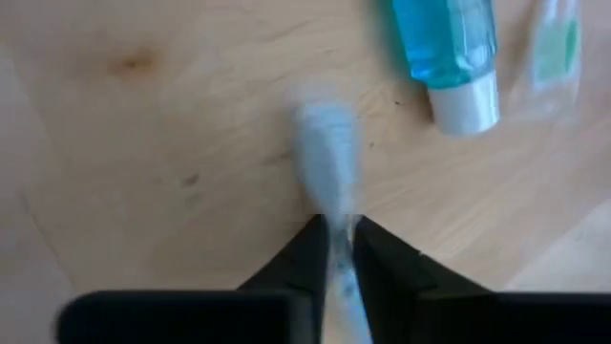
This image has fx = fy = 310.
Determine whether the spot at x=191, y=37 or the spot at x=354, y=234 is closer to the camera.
the spot at x=191, y=37

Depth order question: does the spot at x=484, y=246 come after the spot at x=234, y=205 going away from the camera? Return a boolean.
true

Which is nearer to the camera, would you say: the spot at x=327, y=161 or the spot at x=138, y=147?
the spot at x=138, y=147

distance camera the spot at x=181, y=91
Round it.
~7 cm

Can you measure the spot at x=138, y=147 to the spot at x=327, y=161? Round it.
~5 cm

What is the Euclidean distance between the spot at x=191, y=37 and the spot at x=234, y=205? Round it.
~4 cm

